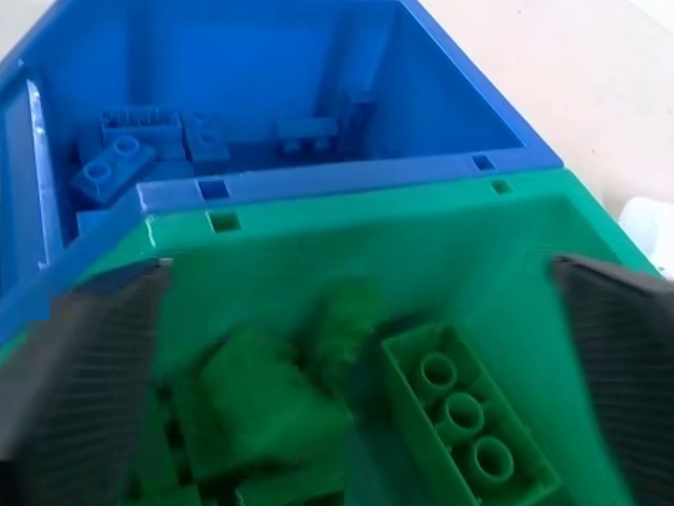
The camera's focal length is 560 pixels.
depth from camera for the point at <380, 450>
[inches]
7 in

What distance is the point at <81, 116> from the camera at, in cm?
22 cm

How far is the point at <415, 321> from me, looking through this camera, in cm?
21 cm

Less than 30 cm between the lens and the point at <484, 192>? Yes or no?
yes

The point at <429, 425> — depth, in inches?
7 in

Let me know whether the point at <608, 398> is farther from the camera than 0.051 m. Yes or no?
yes

